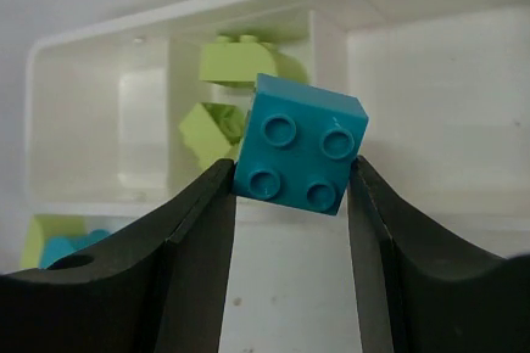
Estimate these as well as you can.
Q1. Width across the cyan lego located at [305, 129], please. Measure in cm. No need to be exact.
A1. 3 cm

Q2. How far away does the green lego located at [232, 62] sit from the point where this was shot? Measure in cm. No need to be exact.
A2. 24 cm

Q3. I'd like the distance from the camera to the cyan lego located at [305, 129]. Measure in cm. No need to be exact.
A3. 13 cm

